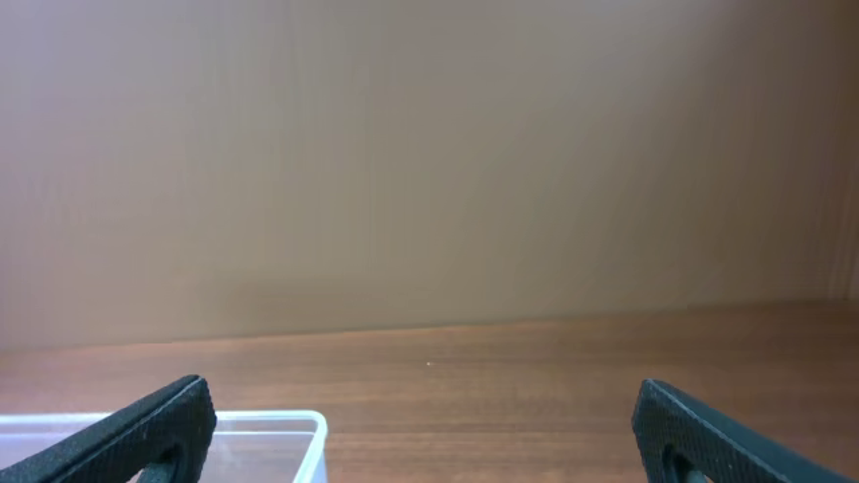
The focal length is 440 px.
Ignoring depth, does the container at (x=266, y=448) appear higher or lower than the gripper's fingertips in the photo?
In the photo, the container at (x=266, y=448) appears lower than the gripper's fingertips.
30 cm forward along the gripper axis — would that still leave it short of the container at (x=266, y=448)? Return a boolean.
False
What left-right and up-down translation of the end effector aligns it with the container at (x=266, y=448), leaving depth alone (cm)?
Go 12 cm left and 21 cm down.
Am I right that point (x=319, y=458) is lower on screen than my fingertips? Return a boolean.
True.
